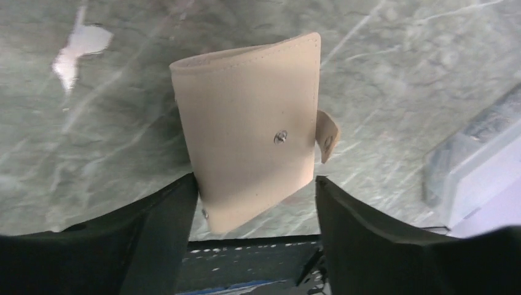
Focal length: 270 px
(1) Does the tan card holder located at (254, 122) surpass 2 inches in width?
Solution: yes
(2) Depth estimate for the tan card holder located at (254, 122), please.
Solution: 5.0 inches
